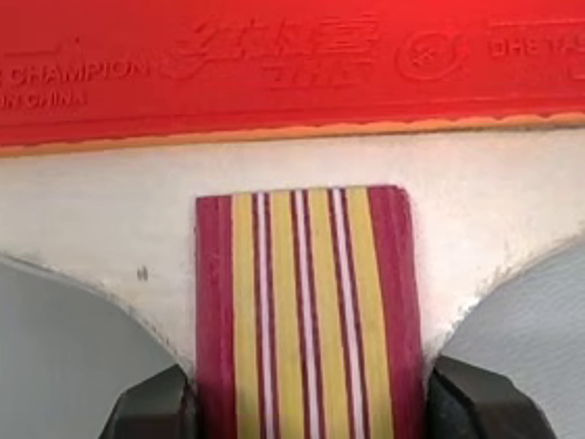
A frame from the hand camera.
### For this image, is the spot at [138, 417] less than 1.5 in away from the camera? Reply YES or NO.
NO

### Depth reading at the spot at [271, 234]? I need it in inches.
around 3.6 in

### how far away is the spot at [269, 435] from the camera in this shot
I need it in inches.
around 3.2 in

### Would the spot at [78, 100] be more than 1.8 in from the camera in this shot? Reply YES or NO.
YES

### Find the distance between the spot at [271, 234] and the spot at [138, 417]. I need it in inches.
around 1.1 in

### the camera and the spot at [242, 242] less than 6 in apart? Reply YES or NO.
YES

### please estimate depth for the spot at [506, 46]
I need it in inches.
around 4.1 in

